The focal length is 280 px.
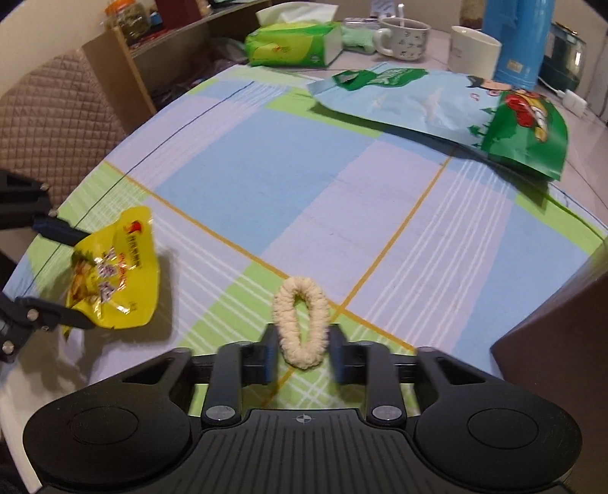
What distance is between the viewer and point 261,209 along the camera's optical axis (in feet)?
0.734

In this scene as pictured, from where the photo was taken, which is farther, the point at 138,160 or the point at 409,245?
the point at 138,160

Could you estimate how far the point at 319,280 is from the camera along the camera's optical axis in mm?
188

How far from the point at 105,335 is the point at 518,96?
42.6 cm

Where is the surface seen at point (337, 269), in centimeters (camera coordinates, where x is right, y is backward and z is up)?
(2.3, -19.1, -0.4)

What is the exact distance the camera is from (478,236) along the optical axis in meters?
0.192

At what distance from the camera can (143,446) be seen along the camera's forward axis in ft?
0.133

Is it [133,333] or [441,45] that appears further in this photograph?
[441,45]

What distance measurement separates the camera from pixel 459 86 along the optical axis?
21.6 centimetres

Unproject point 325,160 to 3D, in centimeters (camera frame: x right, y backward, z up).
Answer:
(1.9, -24.4, 9.2)

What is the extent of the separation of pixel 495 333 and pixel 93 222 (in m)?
0.384

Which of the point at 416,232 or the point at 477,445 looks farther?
the point at 416,232

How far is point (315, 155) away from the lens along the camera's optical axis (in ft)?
0.818

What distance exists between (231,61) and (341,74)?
0.857 meters

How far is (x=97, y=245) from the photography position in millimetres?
165

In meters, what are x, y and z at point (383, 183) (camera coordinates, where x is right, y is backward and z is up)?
(0.067, -0.224, 0.066)

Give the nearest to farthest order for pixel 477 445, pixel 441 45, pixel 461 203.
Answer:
pixel 477 445
pixel 461 203
pixel 441 45

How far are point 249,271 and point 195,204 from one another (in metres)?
0.091

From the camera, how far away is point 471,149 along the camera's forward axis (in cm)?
22.8

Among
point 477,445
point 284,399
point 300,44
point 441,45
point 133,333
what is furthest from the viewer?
point 441,45

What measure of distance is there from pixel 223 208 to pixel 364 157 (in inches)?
5.23

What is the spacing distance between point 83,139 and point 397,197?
92.4cm

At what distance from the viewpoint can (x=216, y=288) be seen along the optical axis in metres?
0.194
